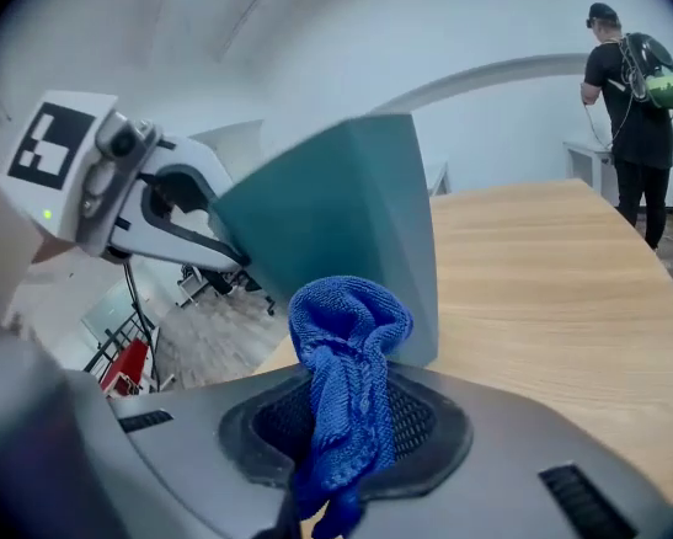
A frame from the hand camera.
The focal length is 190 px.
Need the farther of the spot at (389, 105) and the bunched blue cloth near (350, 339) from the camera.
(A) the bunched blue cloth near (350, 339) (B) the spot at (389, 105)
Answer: (B)
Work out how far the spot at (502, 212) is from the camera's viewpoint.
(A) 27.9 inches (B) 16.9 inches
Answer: (B)
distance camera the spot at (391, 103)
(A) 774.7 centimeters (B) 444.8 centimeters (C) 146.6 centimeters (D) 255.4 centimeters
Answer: (C)
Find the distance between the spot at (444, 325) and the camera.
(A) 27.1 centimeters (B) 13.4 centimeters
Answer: (A)
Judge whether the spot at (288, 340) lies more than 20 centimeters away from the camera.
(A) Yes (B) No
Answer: (A)
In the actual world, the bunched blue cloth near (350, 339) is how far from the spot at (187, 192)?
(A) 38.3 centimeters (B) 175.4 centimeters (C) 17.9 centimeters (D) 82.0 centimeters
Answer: (C)
